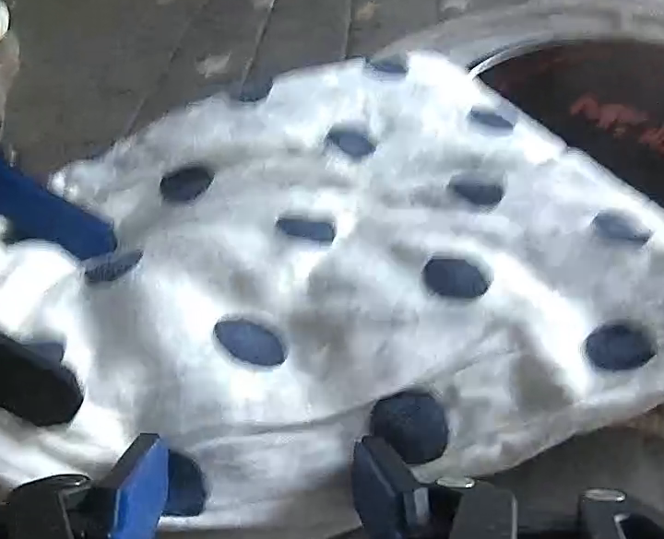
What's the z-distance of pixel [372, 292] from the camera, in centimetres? 19.6 centimetres
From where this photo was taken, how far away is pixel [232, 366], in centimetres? 17.1 centimetres
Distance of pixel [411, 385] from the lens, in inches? 6.7 inches
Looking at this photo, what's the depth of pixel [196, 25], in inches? 16.9 inches
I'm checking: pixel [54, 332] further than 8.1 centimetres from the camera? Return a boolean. True
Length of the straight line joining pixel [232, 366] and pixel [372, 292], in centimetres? 4.8 centimetres
